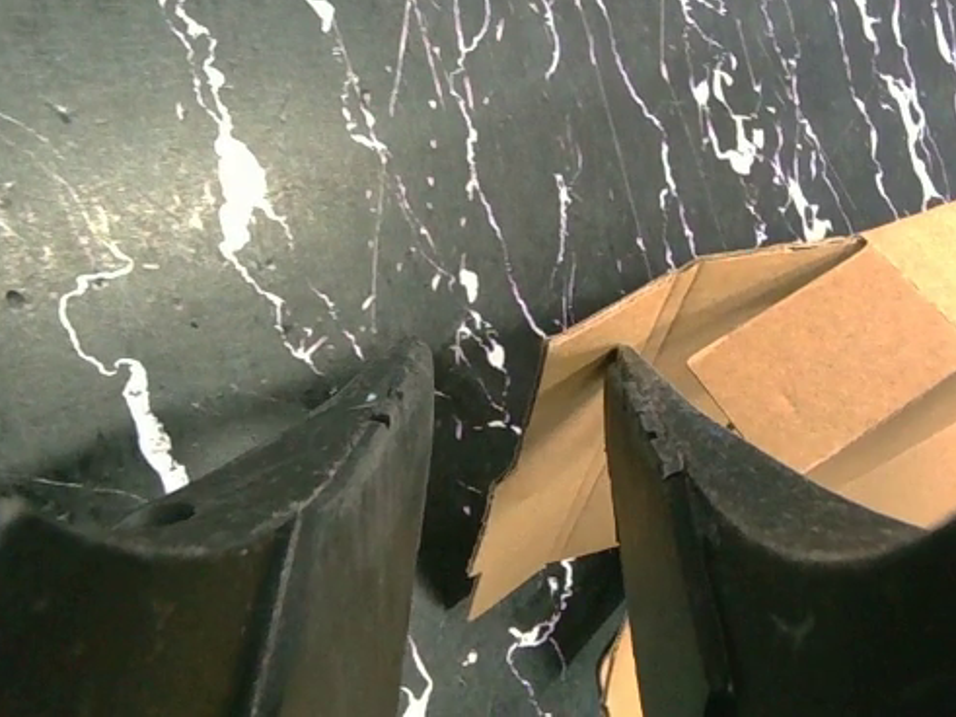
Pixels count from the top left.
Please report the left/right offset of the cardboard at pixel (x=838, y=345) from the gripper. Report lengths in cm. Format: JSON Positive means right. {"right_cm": 5.6}
